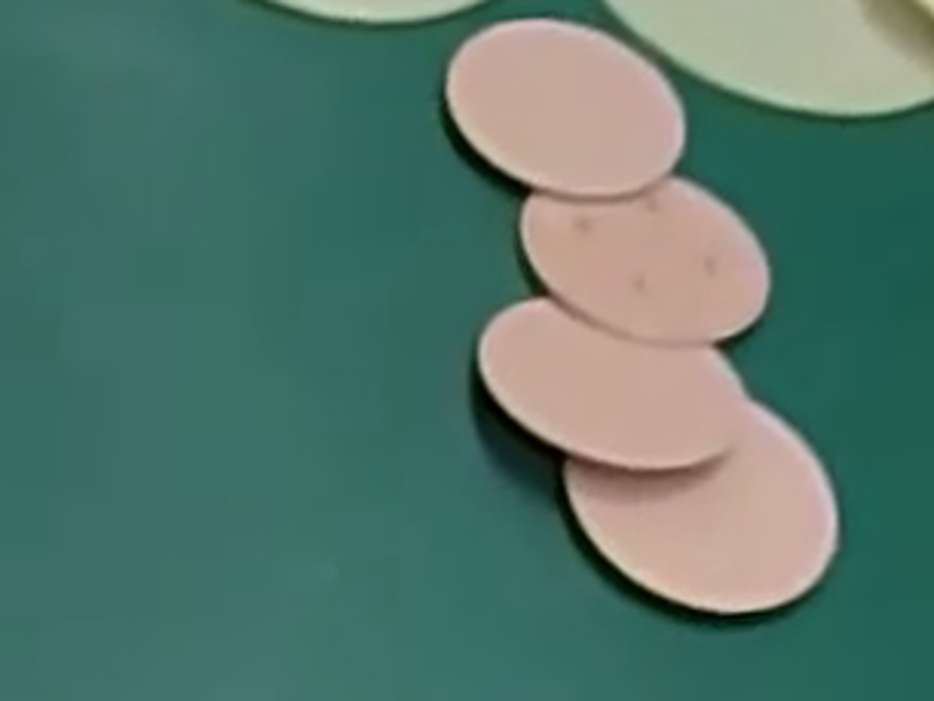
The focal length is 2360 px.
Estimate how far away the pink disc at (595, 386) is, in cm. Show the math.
Edge pixels: (475, 352), (740, 433)
Real size ≈ 4.6 cm
Apparent size = √((740 − 475)² + (433 − 352)²) = 277 px
Depth = focal length × real size / apparent size = 2360 × 4.6 / 277 = 39.2 cm
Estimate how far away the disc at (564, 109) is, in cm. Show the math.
Edge pixels: (444, 107), (683, 107)
Real size ≈ 4.4 cm
Apparent size = 683 − 444 = 239 px
Depth = focal length × real size / apparent size = 2360 × 4.4 / 239 = 43.4 cm
